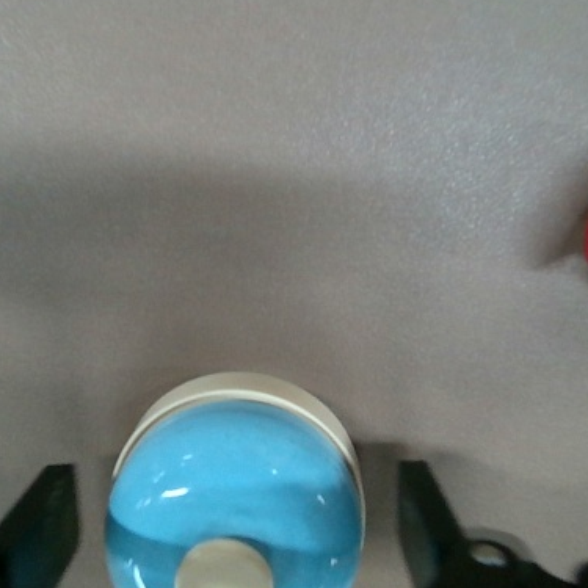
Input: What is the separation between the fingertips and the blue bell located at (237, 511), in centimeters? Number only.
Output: 4.1
